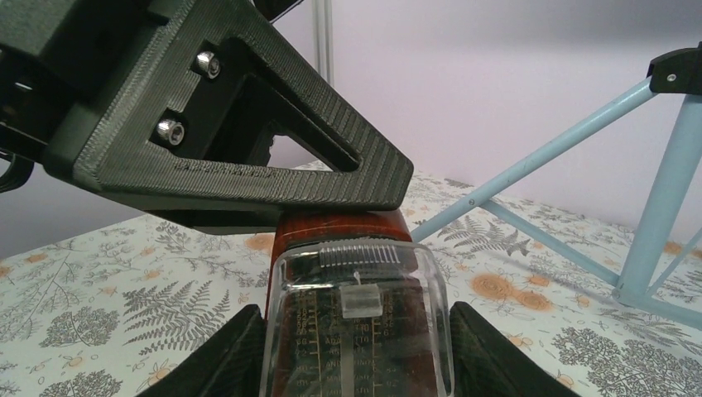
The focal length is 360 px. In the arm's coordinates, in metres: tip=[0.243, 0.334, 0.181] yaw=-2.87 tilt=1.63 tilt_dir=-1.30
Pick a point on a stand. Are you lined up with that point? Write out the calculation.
Stand: at (674, 78)
Going straight down, the gripper lands at: (359, 327)
Offset right in the image ≈ 0.198 m
Offset up in the image ≈ 0.167 m
Image right, in the arm's axes = (cos(yaw), sin(yaw)) = (cos(-2.87), sin(-2.87)) = (-0.963, -0.268)
Image up, in the arm's axes = (-sin(yaw), cos(yaw)) = (0.268, -0.963)
Move = offset right × image right + offset up × image up = 0.198 × (-0.963, -0.268) + 0.167 × (0.268, -0.963) = (-0.146, -0.214) m
Target = tip + move = (0.243, 0.334) + (-0.146, -0.214) = (0.097, 0.120) m
Distance to move = √((-0.146)² + (-0.214)²) = 0.259 m
Lined up (within 0.02 m)? 0.259 ≥ 0.02, so no
